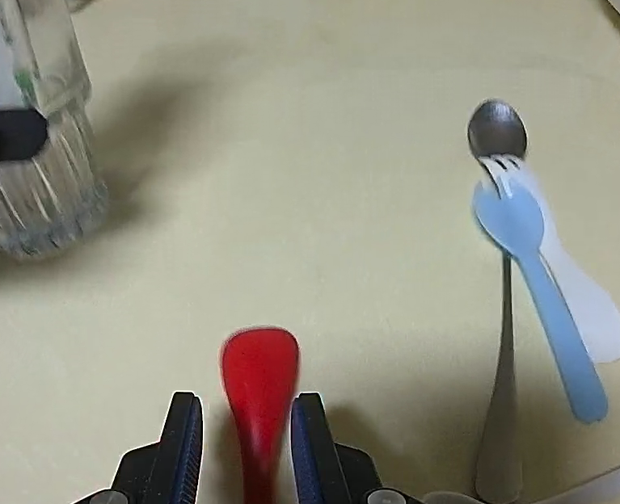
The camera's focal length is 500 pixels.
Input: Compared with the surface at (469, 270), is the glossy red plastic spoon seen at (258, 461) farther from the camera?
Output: No.
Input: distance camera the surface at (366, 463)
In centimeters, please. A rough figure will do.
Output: ~9cm.
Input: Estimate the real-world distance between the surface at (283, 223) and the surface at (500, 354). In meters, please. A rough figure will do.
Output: ~0.10m.
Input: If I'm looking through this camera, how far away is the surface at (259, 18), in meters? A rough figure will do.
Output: ~0.38m.
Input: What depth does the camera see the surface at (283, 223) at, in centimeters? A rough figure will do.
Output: ~21cm.
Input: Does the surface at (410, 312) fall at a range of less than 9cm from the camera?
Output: No.
